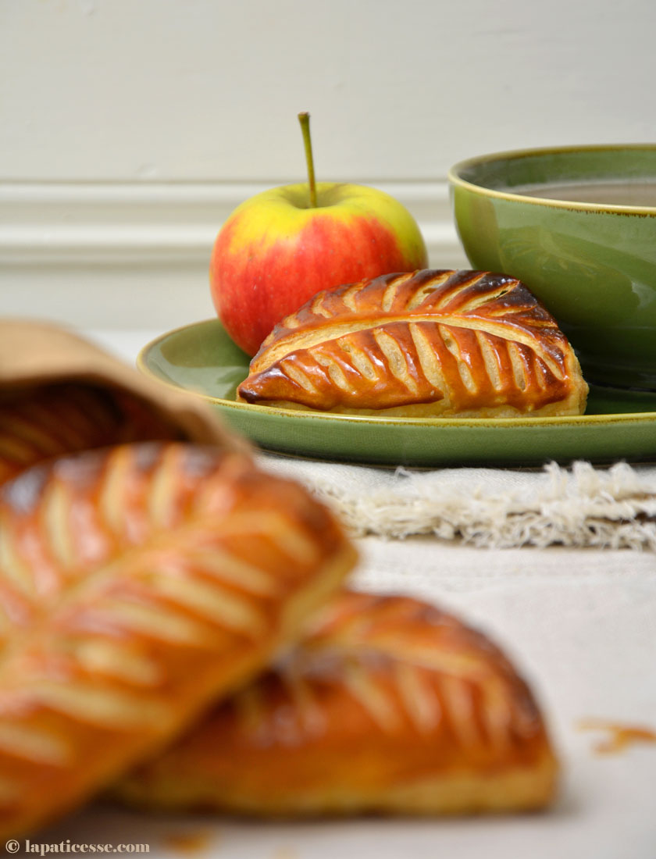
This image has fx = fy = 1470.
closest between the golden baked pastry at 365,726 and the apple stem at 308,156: the golden baked pastry
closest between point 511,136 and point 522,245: point 522,245
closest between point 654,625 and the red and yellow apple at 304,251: point 654,625
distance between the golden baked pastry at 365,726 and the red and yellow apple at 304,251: 22 centimetres
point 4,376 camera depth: 31 centimetres
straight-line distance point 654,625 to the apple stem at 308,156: 22 centimetres
